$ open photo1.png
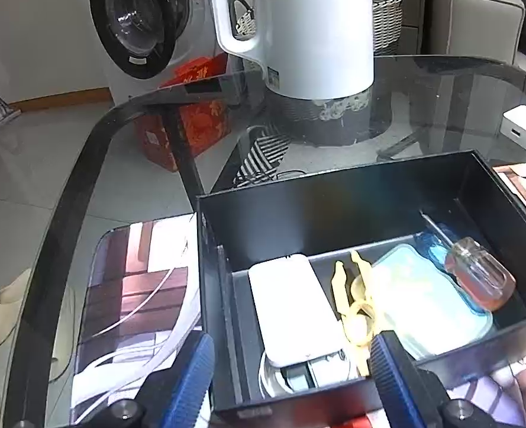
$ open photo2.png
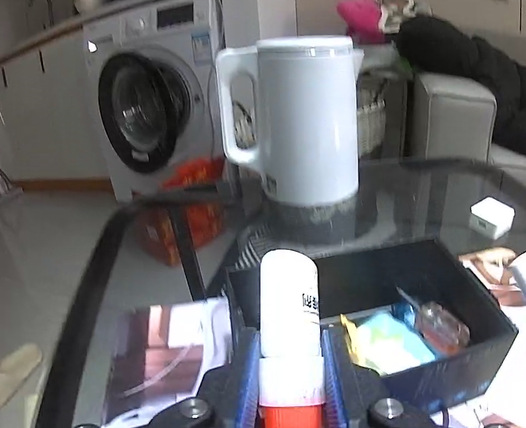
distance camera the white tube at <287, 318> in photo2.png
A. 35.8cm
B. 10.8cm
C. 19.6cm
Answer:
B
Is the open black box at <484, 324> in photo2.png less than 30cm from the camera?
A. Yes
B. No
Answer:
A
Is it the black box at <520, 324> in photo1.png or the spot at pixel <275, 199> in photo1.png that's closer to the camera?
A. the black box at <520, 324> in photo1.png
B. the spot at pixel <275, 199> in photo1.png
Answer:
A
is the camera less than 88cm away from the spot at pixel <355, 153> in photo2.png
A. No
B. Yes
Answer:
B
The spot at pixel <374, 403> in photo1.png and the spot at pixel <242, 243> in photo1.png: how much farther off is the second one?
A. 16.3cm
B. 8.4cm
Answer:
B
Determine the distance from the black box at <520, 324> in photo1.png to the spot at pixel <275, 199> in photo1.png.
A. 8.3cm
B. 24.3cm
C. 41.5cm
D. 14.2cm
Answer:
D
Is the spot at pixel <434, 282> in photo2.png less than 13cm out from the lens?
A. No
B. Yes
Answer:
A
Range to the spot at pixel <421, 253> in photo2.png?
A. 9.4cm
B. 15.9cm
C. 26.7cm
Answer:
C
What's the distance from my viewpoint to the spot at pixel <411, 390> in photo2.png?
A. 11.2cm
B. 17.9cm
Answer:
B
